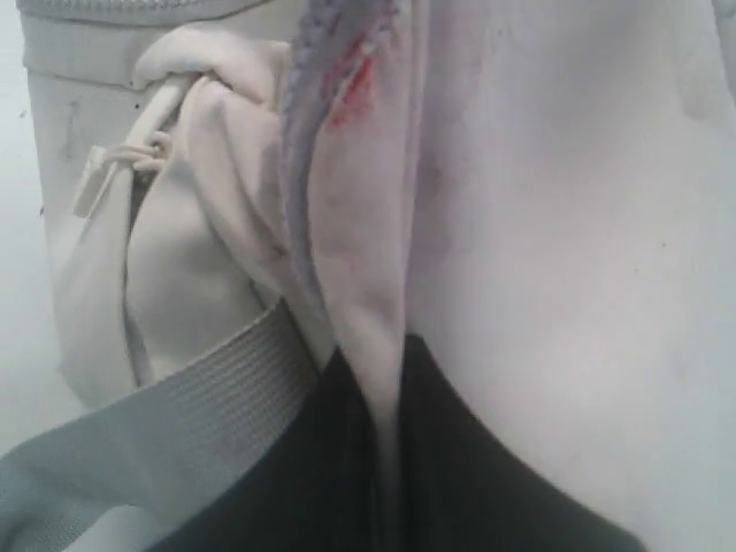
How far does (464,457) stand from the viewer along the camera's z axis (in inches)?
2.99

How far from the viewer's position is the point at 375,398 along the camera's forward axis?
9.6 centimetres

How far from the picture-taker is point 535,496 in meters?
0.066

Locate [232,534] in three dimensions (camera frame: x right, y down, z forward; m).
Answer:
(-0.014, 0.030, 0.060)

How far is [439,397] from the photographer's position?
0.093 metres

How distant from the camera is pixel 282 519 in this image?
0.063 meters

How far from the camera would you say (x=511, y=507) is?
0.208 ft

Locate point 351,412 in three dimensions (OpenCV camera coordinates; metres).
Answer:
(-0.002, 0.025, 0.089)

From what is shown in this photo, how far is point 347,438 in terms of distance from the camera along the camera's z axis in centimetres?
8.3

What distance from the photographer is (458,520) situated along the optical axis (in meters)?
0.062

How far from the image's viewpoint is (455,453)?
3.02 inches
